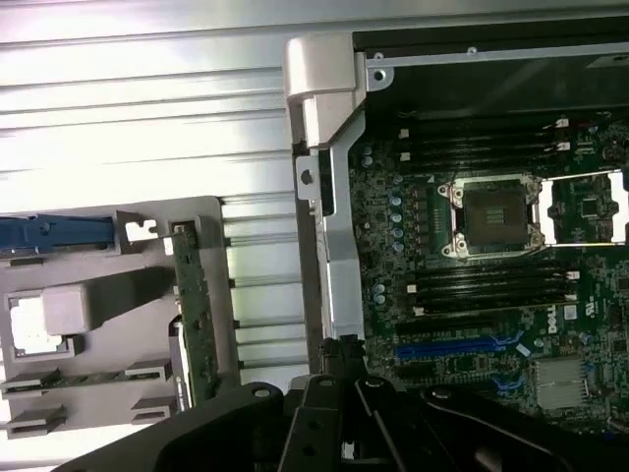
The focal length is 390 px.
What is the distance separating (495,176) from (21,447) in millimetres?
523

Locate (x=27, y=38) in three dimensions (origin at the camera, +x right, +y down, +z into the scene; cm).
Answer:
(-27.0, -19.0, 36.1)

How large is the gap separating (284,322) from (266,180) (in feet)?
0.452

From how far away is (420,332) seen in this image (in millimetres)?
355

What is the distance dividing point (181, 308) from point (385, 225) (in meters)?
0.189

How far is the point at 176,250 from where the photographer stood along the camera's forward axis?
0.288m

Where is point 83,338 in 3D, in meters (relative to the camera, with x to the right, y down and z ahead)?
(-0.220, 0.094, 0.366)

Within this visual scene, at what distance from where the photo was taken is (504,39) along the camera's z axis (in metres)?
0.203

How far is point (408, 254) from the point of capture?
0.356 m

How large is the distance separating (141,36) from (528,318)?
0.452 m

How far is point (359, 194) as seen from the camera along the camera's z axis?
35.4 centimetres

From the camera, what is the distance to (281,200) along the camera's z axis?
1.223ft

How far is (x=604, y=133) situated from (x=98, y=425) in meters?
0.556

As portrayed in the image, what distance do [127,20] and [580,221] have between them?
467mm

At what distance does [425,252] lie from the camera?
1.152 ft

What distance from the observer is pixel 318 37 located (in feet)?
0.658

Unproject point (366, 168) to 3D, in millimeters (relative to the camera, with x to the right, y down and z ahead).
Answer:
(48, -66, 353)

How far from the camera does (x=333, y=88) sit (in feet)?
0.662
